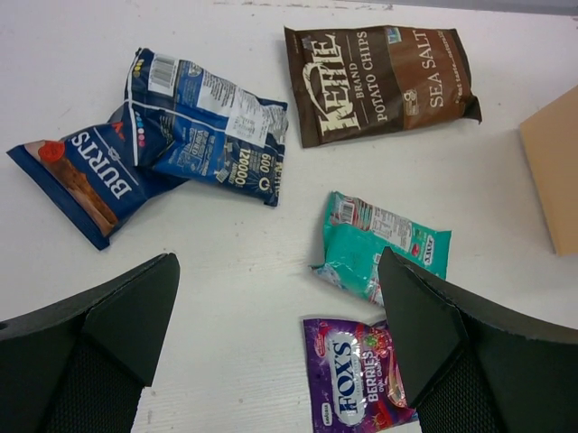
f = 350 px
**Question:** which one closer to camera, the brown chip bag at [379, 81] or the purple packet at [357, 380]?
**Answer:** purple packet

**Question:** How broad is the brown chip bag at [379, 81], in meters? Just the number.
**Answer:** 0.158

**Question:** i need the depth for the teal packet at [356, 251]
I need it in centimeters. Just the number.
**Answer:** 41.2

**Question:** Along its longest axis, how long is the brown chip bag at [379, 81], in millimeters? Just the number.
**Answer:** 257

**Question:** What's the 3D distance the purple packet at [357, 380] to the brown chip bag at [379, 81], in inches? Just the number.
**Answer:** 15.4

